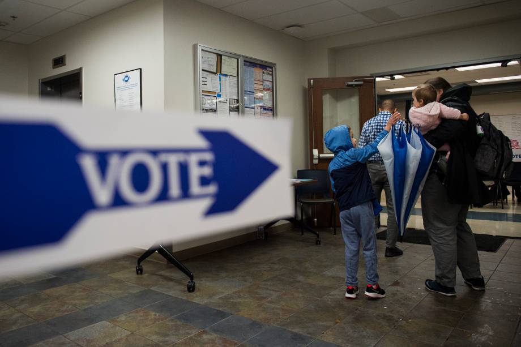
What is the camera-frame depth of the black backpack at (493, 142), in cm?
202.0
